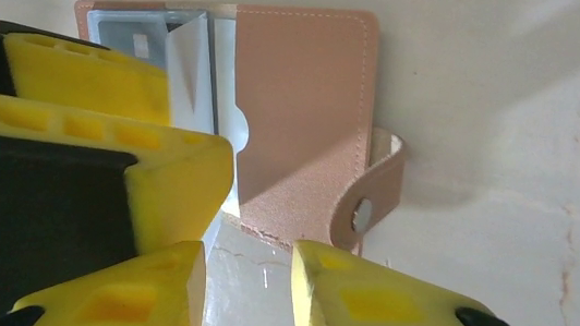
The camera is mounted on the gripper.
How far in front of the end effector tip, along its axis, is the tan card holder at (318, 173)?
a) 3 inches b) 1 inch c) 2 inches
=> a
Tell me which way, left or right, the TCP should go for the tan card holder.
a) right b) left
=> a
